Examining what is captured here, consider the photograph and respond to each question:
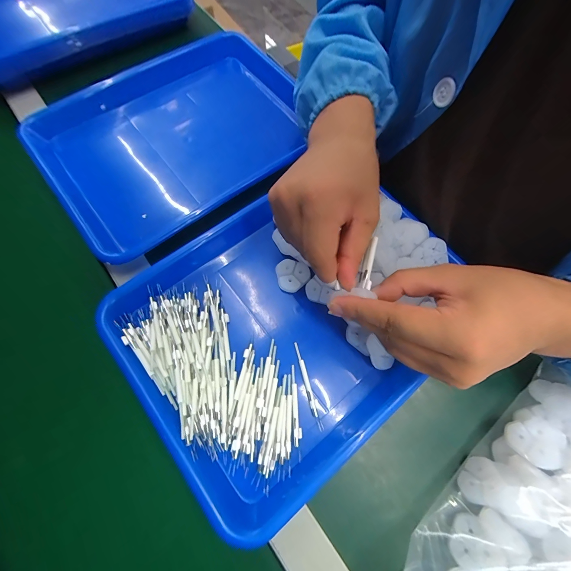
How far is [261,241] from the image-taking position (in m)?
0.330

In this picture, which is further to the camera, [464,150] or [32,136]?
[32,136]

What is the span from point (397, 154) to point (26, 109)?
52.6 centimetres

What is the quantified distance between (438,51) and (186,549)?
100.1 centimetres

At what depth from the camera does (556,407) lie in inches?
9.89

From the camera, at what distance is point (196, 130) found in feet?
1.246

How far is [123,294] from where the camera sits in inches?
10.42

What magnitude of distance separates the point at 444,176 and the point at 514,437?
0.805 ft

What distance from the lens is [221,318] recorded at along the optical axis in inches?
11.10

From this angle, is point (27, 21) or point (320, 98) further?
point (27, 21)

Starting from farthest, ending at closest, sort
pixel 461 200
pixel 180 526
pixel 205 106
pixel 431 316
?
pixel 180 526
pixel 205 106
pixel 461 200
pixel 431 316

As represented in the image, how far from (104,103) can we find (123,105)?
0.023 meters

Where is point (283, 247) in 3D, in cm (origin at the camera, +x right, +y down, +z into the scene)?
(-0.2, -4.4, 31.1)

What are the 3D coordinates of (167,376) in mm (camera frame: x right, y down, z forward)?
(-106, 82, 246)

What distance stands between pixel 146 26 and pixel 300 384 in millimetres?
547

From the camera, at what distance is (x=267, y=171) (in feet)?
1.067

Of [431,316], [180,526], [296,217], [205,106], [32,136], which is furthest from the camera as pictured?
[180,526]

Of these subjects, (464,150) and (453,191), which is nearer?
(464,150)

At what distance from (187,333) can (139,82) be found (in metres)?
0.361

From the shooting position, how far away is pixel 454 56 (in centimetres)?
20.5

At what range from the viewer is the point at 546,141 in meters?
0.188

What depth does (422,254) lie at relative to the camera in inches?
11.61

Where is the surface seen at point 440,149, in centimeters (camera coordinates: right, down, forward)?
(14.4, -12.7, 25.4)
